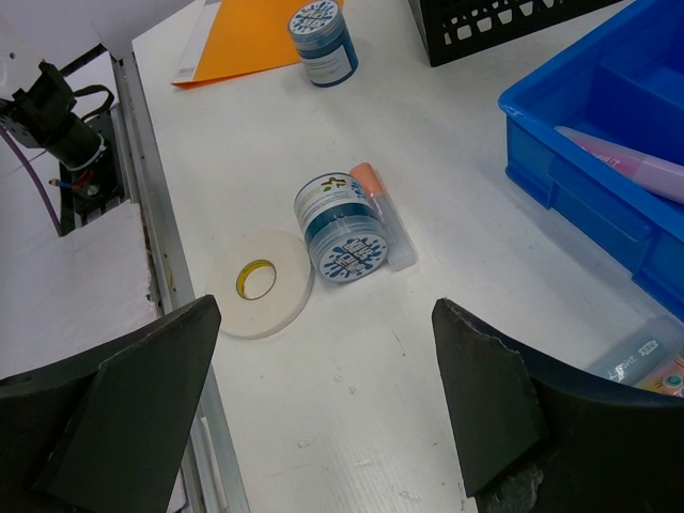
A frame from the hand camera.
If the robot's rightward approach in the camera view was meant to end in line with the tape roll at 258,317, which error did it make, stopped short or overshot?
overshot
If a grasp were aimed at the exact centre of this view, on which side of the gripper would the blue plastic tray at 613,88 be, left or right?
right
If the image were mirrored left to right before planning, on which side, right or left, would the blue plastic tray at 613,88 appear?
left
Which side of the photo, bottom or top, should a crop start from so that the blue jar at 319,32 disappears before the tape roll?
top
